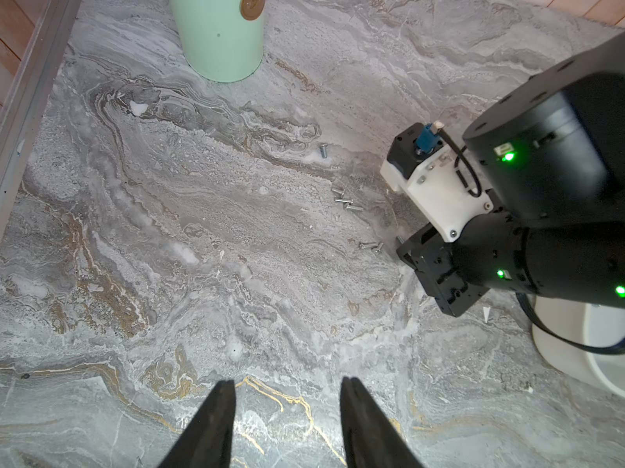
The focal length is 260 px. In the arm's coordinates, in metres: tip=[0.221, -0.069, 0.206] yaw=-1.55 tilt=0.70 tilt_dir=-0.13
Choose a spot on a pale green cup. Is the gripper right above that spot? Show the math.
Pale green cup: at (220, 38)
Going straight down, the gripper lands at: (265, 331)
Offset right in the picture ~ -0.055 m
Offset up in the picture ~ 0.289 m
Picture right, in the arm's axes = (cos(yaw), sin(yaw)) = (cos(-1.55), sin(-1.55)) = (0.021, -1.000)
Picture up, in the arm's axes = (-sin(yaw), cos(yaw)) = (1.000, 0.021)
Move = offset right * picture right + offset up * picture up = -0.055 * (0.021, -1.000) + 0.289 * (1.000, 0.021) = (0.288, 0.061) m
New position = tip + move = (0.221, -0.069) + (0.288, 0.061) = (0.509, -0.008) m
Distance to move = sqrt(0.288**2 + 0.061**2) = 0.294 m
Lined up (within 0.02 m)? 0.294 >= 0.02, so no
